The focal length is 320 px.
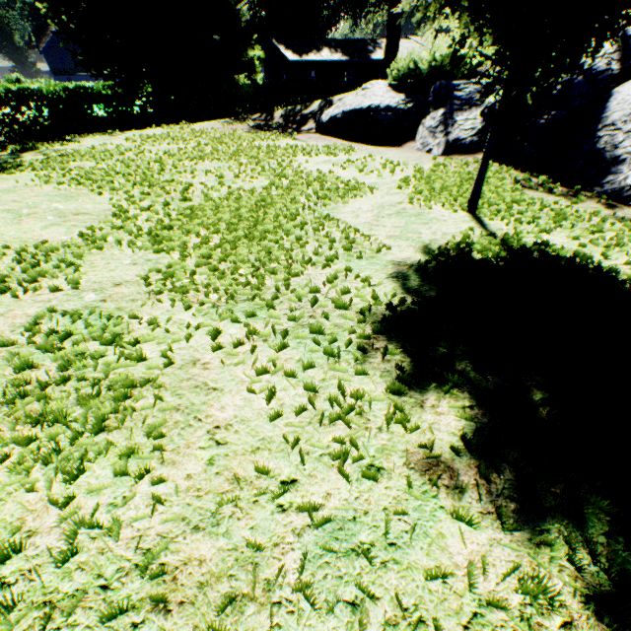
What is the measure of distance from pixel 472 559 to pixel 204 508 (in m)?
1.18

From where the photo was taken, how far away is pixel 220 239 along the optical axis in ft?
12.4

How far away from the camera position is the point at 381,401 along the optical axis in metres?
1.99

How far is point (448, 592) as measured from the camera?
126 centimetres

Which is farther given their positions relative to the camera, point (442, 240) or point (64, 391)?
point (442, 240)

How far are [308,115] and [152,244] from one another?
1122 centimetres

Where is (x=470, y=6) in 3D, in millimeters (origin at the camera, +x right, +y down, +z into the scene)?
(1619, -3222, 3289)

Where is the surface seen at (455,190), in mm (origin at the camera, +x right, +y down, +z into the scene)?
(2354, -2089, 5285)

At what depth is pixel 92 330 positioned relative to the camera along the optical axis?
2.50m

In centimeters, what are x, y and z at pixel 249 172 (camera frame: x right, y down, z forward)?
(-139, -304, 669)

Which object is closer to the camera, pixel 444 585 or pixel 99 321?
pixel 444 585

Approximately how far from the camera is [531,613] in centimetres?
120

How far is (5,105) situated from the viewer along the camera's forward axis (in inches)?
593

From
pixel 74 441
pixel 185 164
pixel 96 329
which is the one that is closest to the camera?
pixel 74 441

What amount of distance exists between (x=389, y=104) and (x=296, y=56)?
36294 mm

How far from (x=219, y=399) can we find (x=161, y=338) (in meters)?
0.84

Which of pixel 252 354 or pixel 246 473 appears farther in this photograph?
pixel 252 354

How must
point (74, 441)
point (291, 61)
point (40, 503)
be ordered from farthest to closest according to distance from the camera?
point (291, 61)
point (74, 441)
point (40, 503)

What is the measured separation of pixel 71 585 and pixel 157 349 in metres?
1.43

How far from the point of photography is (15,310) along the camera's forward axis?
109 inches

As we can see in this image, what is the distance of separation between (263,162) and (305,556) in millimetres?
7670

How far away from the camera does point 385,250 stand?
3.65 m

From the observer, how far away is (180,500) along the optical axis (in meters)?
1.51
